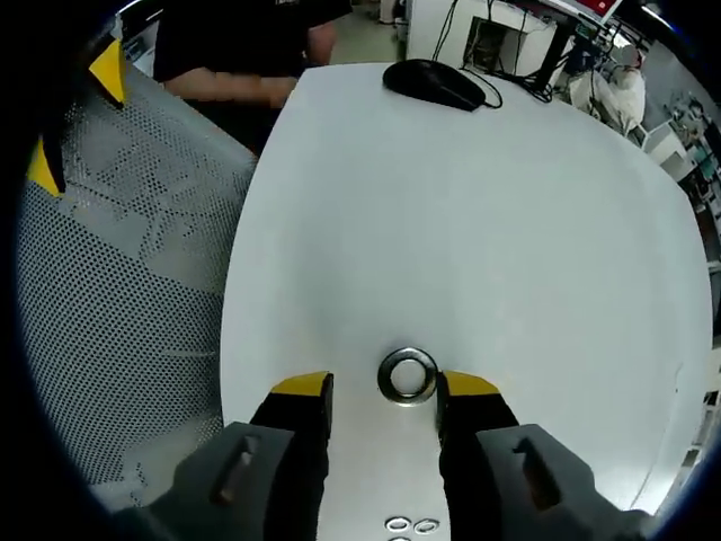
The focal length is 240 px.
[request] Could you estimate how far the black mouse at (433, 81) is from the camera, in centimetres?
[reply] 18.2 centimetres
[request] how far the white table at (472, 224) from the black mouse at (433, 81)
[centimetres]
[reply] 16.2 centimetres
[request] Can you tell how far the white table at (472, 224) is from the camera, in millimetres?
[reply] 161 millimetres
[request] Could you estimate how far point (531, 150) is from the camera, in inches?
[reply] 7.3 inches
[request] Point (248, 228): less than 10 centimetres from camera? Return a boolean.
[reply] False
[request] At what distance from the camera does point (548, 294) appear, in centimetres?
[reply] 14.4 centimetres
